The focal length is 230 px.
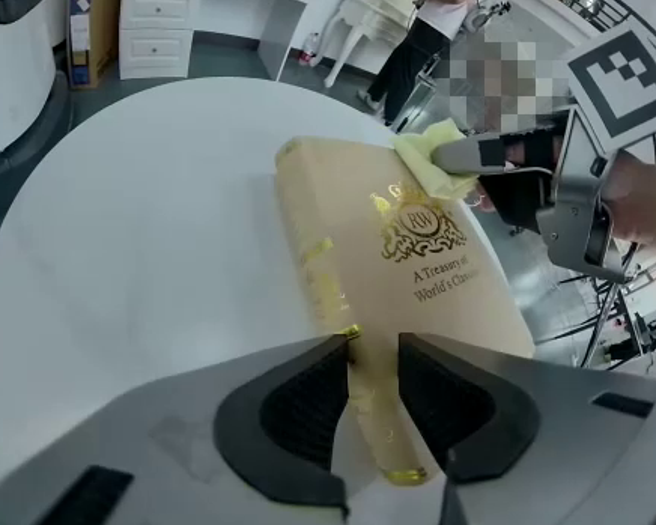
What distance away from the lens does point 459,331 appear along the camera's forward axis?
12.5cm

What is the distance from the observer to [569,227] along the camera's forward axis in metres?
0.099

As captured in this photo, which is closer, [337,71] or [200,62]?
[200,62]

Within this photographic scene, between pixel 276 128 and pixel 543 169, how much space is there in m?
0.238

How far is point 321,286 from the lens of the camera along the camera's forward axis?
126 millimetres

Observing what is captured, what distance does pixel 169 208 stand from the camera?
0.454 ft

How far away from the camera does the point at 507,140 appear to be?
11.1cm

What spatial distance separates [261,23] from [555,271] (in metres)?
4.289

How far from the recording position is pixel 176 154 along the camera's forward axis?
15.3 centimetres

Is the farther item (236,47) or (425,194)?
(236,47)

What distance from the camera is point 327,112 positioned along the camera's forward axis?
0.256 metres

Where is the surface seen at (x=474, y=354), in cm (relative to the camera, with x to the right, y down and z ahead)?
(5.1, 3.5, 7.0)

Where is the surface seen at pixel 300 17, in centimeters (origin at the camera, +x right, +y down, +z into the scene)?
(-24.4, -144.5, 91.3)

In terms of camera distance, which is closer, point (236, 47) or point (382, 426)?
point (382, 426)

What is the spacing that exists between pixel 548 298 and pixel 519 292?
0.717 metres

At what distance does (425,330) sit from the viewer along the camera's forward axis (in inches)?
4.71

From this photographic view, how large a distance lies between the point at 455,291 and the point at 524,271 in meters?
2.434
